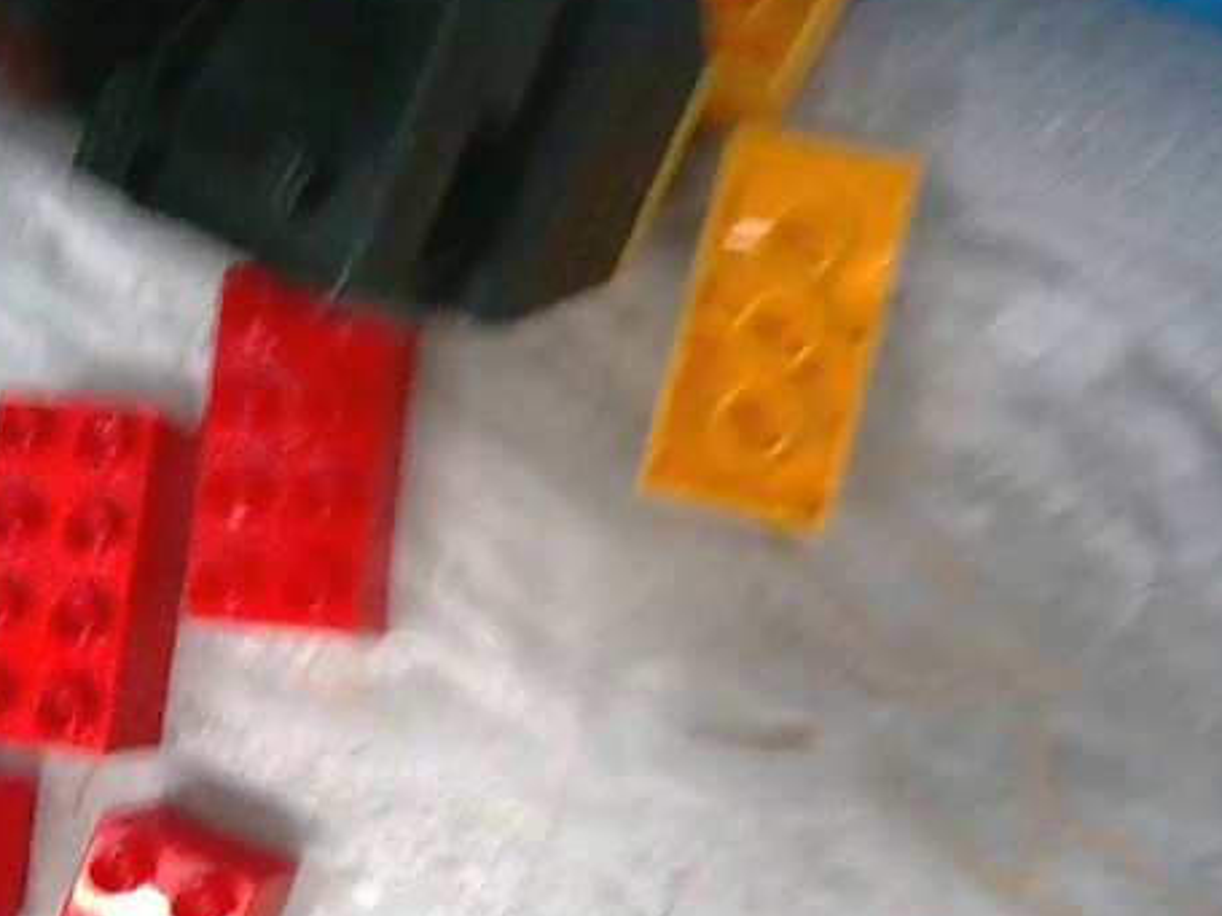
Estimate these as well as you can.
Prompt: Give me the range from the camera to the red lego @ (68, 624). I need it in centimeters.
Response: Roughly 18.5 centimeters from the viewpoint.

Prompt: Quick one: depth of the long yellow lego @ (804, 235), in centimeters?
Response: About 17.5 centimeters from the camera.

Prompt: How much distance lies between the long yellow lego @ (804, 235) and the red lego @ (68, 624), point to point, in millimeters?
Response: The distance is about 145 millimeters.

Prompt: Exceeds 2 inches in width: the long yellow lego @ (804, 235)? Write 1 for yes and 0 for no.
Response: 0

